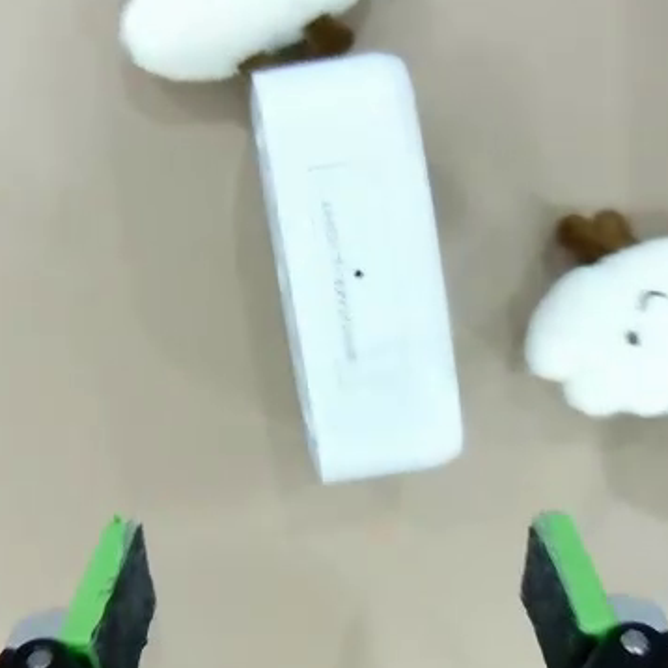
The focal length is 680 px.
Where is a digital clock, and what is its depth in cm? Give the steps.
Pixel: (355, 290)
Endpoints: (325, 63), (395, 473)
Apparent size = sqrt((395 - 325)^2 + (473 - 63)^2) = 416 px
Real size: about 12.9 cm
Depth = focal length * real size / apparent size = 680 * 12.9 / 416 = 21.1 cm
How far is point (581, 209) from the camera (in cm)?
27.9
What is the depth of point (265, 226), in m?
0.26
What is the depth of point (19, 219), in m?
0.25
